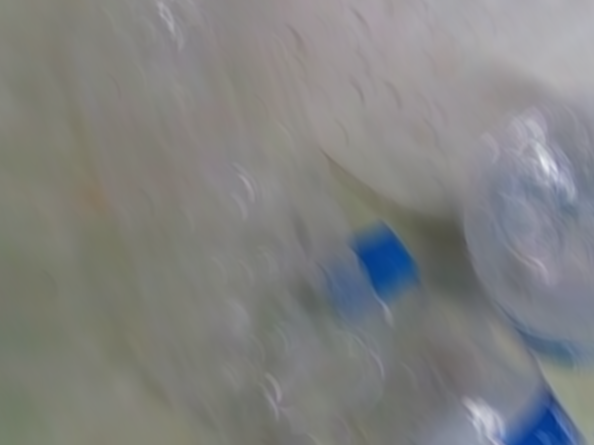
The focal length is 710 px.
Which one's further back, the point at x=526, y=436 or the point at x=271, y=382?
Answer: I'd go with the point at x=526, y=436.
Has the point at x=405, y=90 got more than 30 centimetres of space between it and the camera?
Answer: no
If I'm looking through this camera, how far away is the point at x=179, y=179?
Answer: 18.6 centimetres, roughly.
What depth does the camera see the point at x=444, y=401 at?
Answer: I'd say 20.4 centimetres.
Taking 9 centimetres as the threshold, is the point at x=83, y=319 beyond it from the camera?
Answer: yes
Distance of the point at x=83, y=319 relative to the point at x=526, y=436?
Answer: I get 13.3 centimetres.
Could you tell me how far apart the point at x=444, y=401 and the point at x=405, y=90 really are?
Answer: Around 10.0 centimetres, point to point.
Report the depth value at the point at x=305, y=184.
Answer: Close to 19.0 centimetres.
